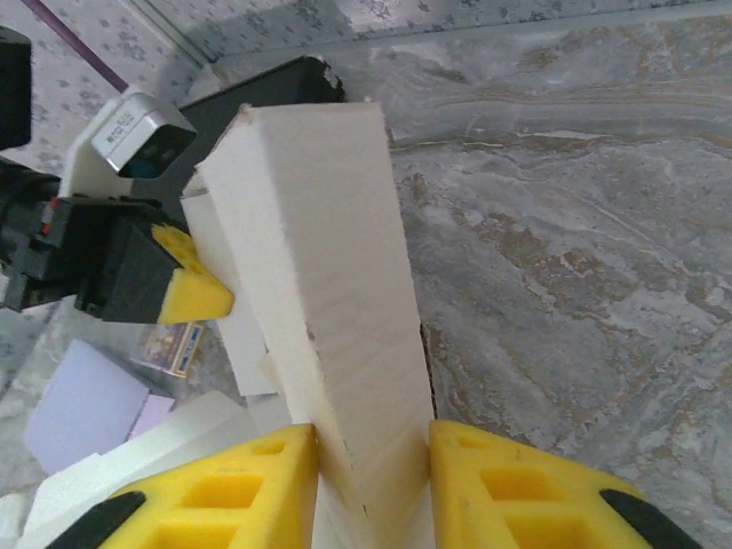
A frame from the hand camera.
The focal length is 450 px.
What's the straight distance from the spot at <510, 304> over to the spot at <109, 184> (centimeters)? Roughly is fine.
27
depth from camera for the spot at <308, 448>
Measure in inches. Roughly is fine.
3
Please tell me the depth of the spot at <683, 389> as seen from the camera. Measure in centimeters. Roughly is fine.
24
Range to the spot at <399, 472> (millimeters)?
89
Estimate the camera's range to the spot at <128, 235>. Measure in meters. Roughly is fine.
0.25
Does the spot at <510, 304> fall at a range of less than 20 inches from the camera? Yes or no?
yes
